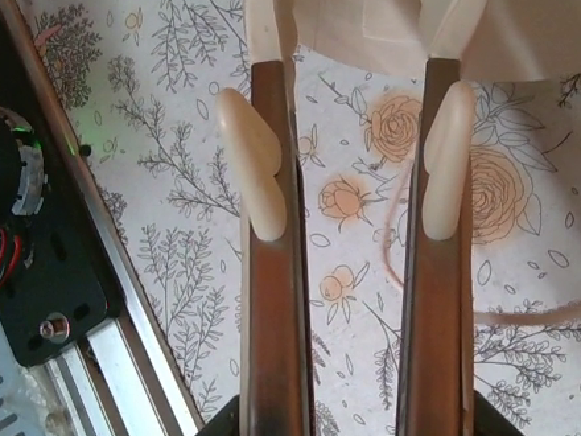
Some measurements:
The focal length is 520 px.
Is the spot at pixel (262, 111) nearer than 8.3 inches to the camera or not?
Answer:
Yep
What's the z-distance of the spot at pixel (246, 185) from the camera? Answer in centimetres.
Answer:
8.1
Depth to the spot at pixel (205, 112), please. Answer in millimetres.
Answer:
251
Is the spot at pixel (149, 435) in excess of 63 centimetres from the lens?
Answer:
Nope
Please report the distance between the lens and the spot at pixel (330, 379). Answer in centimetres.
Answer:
21.8
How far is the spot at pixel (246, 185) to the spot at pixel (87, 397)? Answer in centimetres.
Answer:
23.3
